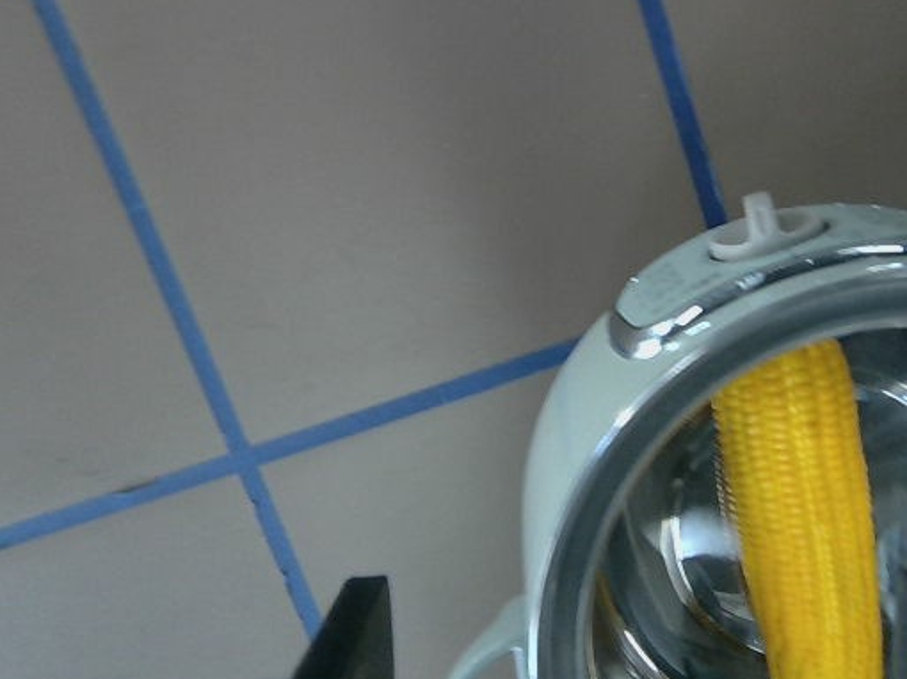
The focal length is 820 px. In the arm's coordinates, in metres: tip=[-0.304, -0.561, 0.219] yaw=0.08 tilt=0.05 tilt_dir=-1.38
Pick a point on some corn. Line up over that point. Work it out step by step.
Corn: at (794, 470)
Where the gripper would land: (612, 446)
Gap right in the picture ~ 0.066 m
Gap up in the picture ~ -0.025 m
Picture right, in the arm's axes = (cos(yaw), sin(yaw)) = (cos(0.08), sin(0.08)) = (0.997, 0.080)
Picture up, in the arm's axes = (-sin(yaw), cos(yaw)) = (-0.080, 0.997)
Move = gap right * picture right + gap up * picture up = 0.066 * (0.997, 0.080) + (-0.025) * (-0.080, 0.997) = (0.068, -0.020) m
New position = tip + move = (-0.304, -0.561) + (0.068, -0.020) = (-0.236, -0.581) m
Length of the move = sqrt(0.068**2 + (-0.020)**2) = 0.071 m
Lined up before moving (within 0.02 m)? 0.071 >= 0.02, so no
